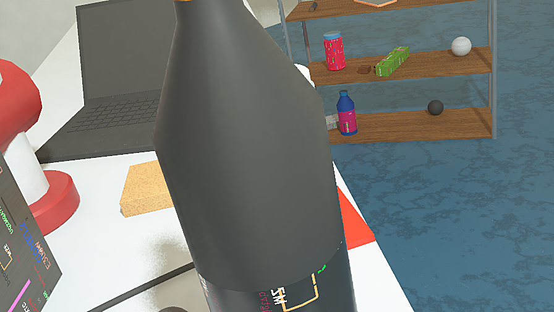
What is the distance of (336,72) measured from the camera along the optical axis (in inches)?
76.53

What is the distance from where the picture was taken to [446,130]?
1.896 meters

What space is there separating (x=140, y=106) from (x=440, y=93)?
1.553 meters

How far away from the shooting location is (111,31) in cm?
101.4

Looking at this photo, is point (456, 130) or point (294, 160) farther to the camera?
point (456, 130)

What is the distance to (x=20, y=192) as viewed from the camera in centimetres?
52.5

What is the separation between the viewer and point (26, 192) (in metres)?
0.652

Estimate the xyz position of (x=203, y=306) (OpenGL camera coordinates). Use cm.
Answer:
(-6.8, -13.9, -49.2)

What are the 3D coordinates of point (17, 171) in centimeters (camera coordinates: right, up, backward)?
(-31.2, -1.9, -63.8)

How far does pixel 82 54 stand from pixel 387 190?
1004 mm

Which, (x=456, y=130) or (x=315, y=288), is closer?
(x=315, y=288)

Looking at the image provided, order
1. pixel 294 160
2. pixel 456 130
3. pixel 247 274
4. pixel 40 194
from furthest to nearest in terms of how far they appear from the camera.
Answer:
pixel 456 130 > pixel 40 194 > pixel 247 274 > pixel 294 160

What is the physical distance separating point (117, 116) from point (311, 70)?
46.55 inches

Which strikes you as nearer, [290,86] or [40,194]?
[290,86]

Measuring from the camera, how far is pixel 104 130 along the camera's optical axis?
0.887 metres

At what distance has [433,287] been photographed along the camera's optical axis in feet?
4.162

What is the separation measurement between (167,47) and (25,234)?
546 millimetres

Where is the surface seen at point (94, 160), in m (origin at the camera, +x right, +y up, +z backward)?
(-0.281, -0.007, -0.820)

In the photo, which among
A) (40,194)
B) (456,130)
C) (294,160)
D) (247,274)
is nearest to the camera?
(294,160)

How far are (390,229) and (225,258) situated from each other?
4.216 ft

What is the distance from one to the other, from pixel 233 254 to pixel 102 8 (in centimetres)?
88.6

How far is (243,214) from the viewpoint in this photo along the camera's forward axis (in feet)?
0.803

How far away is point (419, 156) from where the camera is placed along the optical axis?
1.797 meters
